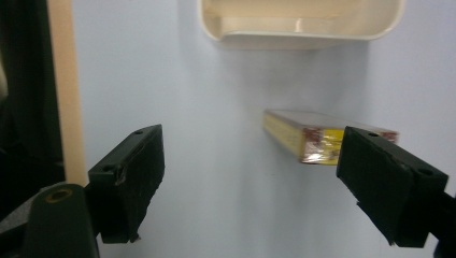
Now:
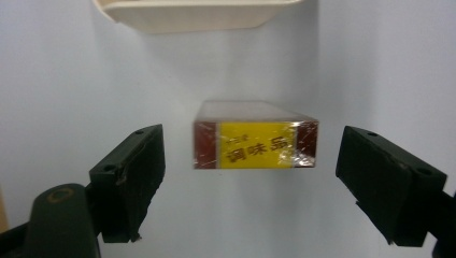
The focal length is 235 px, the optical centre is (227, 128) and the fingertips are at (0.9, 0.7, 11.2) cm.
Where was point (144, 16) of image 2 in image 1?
[243, 39]
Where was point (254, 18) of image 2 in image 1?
[323, 45]
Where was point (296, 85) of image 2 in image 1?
[344, 100]
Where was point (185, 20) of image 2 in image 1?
[269, 43]
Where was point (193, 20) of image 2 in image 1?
[275, 44]
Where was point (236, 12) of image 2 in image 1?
[318, 41]
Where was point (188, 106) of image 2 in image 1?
[250, 113]
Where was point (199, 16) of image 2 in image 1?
[285, 42]
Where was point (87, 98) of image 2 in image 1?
[162, 100]
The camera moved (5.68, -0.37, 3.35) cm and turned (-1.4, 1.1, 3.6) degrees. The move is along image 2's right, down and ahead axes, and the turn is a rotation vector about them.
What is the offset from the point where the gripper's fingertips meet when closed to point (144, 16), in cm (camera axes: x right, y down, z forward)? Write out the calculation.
Same point in image 1: (243, 39)
Lens distortion: small
Without the rotation = (243, 39) rotated by (1.4, -1.1, -3.6) degrees = (233, 32)
Disparity in x = 233 - 144 = 89 px
Pixels from centre = 233 - 227 = 6 px
Depth = (focal length * move right - pixels from centre * move ahead) / disparity = (235 * 5.68 - 6 * 3.35) / 89 = (1334.8 - 20.1) / 89 = 1314.7 / 89 = 14.8 cm
Right of the camera = (x - centre x) * depth / focal length = (144 - 227) * 14.8 / 235 = -5.2 cm
Down from the camera = (y - centre y) * depth / focal length = (16 - 128) * 14.8 / 235 = -7.1 cm
From the fingertips = (right, down, depth) - fingertips = (-5.2, -7.1, 14.8) - (0.9, 0.7, 11.2) = (-6.1, -7.8, 3.6) cm
Between the fingers? no
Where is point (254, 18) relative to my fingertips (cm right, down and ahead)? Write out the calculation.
Same point in image 1: (323, 45)
Lens distortion: small
Without the rotation = (323, 45) rotated by (1.4, -1.1, -3.6) degrees = (313, 33)
Disparity in x = 313 - 254 = 59 px
Pixels from centre = 313 - 227 = 86 px
Depth = (focal length * move right - pixels from centre * move ahead) / disparity = (235 * 5.68 - 86 * 3.35) / 59 = (1334.8 - 288.1) / 59 = 1046.7 / 59 = 17.7 cm
Right of the camera = (x - centre x) * depth / focal length = (254 - 227) * 17.7 / 235 = 2.0 cm
Down from the camera = (y - centre y) * depth / focal length = (18 - 128) * 17.7 / 235 = -8.3 cm
From the fingertips = (right, down, depth) - fingertips = (2.0, -8.3, 17.7) - (0.9, 0.7, 11.2) = (1.1, -9.0, 6.5) cm
Between the fingers? no
